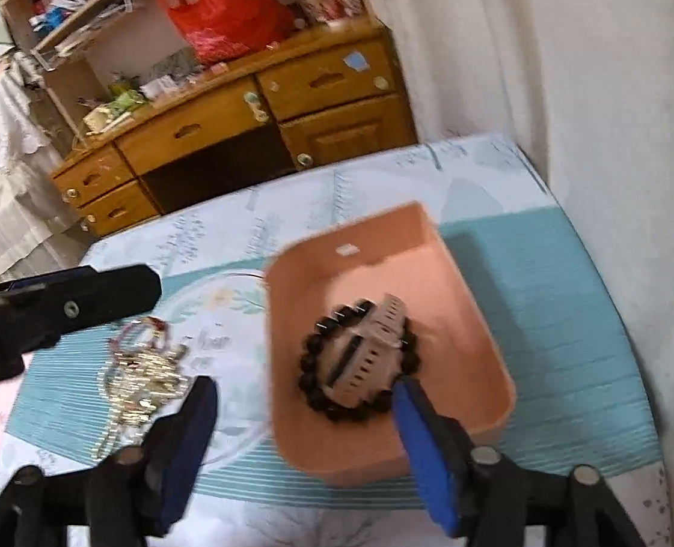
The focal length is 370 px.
**What's farther from the viewpoint: the point at x=498, y=142 or the point at x=157, y=333?
A: the point at x=157, y=333
B: the point at x=498, y=142**
B

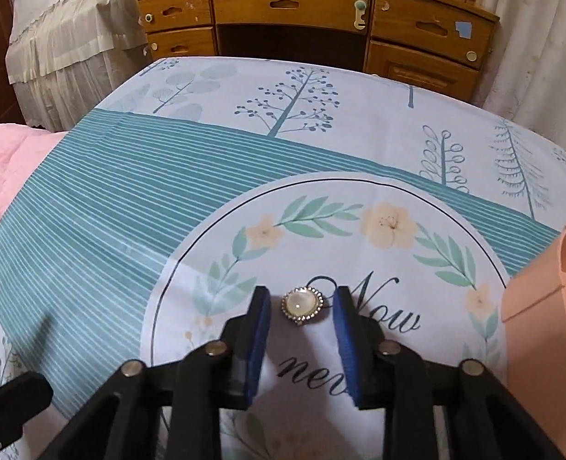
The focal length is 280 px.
**What's farther from the viewpoint: the point at x=304, y=20 or the point at x=171, y=211?
A: the point at x=304, y=20
B: the point at x=171, y=211**
A

